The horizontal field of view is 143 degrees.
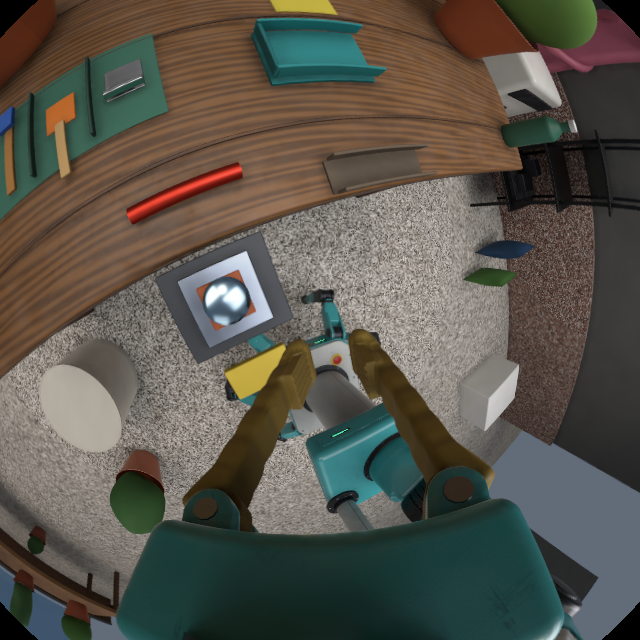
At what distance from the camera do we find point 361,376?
150mm

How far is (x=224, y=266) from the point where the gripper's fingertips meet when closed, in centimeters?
17.5

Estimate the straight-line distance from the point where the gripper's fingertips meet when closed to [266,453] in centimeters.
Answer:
8.5

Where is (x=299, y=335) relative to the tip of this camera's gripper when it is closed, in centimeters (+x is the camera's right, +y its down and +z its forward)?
(-11.3, 5.4, 113.3)

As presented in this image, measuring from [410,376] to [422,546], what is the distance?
183.1 cm

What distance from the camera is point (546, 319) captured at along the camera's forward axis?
175.2 cm

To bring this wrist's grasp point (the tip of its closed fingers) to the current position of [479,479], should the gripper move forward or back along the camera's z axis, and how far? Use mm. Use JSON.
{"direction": "back", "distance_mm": 122}

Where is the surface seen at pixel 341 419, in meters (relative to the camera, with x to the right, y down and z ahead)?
(0.060, 0.277, 0.677)

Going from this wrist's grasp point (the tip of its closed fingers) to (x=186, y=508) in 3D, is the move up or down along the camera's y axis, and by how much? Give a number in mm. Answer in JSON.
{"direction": "down", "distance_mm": 37}

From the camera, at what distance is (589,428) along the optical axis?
1.448m

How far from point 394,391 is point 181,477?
1698 mm

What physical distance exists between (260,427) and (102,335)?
4.195 feet

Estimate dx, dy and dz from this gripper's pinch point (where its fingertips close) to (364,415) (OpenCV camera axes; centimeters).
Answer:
(9.5, 19.7, 38.8)

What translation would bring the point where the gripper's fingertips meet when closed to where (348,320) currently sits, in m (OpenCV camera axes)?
(0.148, -0.022, 1.228)

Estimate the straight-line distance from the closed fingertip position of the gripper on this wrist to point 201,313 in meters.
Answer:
0.180

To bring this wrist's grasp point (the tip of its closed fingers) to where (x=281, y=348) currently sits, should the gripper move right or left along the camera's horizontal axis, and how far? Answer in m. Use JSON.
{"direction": "left", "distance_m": 0.057}

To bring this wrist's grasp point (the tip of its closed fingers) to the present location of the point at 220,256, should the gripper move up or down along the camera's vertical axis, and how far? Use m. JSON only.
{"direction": "up", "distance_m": 0.099}

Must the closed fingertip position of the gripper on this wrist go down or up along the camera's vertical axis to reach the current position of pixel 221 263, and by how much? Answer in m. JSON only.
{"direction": "up", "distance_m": 0.089}

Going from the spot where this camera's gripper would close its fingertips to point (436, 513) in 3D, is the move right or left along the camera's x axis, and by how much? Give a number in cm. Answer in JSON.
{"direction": "right", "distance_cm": 2.2}

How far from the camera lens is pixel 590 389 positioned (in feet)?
4.677
